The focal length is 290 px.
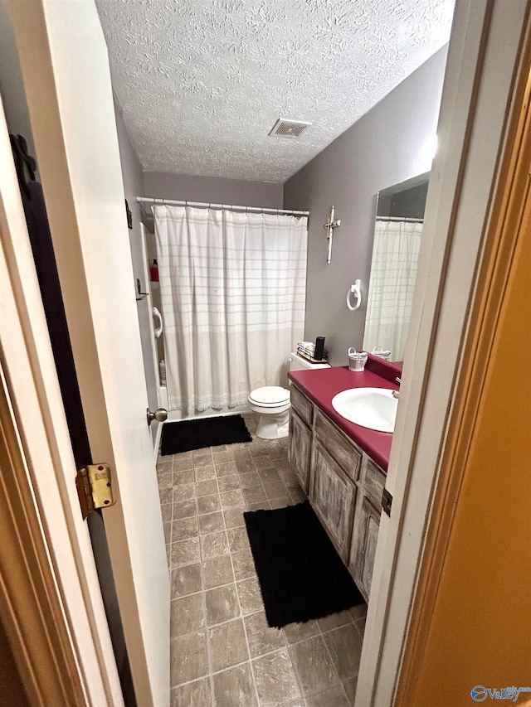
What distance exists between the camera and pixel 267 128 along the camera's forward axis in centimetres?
199

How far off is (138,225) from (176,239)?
320 millimetres

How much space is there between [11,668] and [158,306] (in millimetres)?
2786

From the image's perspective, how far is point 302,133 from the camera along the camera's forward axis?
6.79 feet

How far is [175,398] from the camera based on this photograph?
2.89 metres

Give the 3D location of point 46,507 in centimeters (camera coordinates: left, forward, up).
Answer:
(32, 41, -22)

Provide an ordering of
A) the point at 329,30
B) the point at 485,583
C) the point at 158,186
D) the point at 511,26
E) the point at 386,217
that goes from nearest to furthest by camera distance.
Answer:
the point at 511,26 < the point at 485,583 < the point at 329,30 < the point at 386,217 < the point at 158,186

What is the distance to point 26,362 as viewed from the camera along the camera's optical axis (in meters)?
0.39

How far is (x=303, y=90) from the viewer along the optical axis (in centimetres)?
158

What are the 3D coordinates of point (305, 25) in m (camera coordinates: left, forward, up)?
(-0.16, 1.18, 1.34)

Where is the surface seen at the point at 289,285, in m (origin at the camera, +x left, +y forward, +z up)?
(-0.24, 2.93, 0.69)

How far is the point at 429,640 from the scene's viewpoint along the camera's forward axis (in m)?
0.69

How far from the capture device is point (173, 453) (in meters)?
2.45

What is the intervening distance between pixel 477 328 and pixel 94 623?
85 centimetres

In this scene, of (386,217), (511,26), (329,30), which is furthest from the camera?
(386,217)

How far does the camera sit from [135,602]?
63 centimetres

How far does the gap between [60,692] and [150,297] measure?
2.52 meters

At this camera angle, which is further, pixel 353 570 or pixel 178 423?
pixel 178 423

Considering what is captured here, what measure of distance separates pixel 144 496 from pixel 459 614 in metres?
0.86

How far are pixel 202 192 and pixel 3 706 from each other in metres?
3.44

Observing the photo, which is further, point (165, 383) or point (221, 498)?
point (165, 383)

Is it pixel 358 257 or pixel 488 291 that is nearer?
pixel 488 291

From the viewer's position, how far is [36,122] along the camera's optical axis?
0.38m
